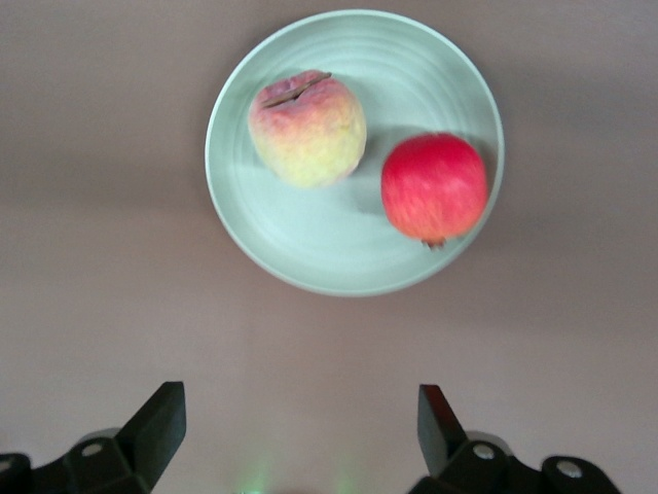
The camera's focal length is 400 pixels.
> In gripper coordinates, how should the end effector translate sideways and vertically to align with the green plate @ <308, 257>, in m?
Left by 0.008 m, then up by 0.028 m
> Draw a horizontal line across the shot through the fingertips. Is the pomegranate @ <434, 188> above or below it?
Above
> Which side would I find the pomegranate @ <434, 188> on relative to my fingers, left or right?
Right
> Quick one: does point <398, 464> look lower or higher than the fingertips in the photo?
Lower
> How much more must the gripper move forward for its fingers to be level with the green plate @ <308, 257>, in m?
0.202 m
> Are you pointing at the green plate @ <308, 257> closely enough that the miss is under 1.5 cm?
No
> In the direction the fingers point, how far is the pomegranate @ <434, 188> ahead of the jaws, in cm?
10.3 cm
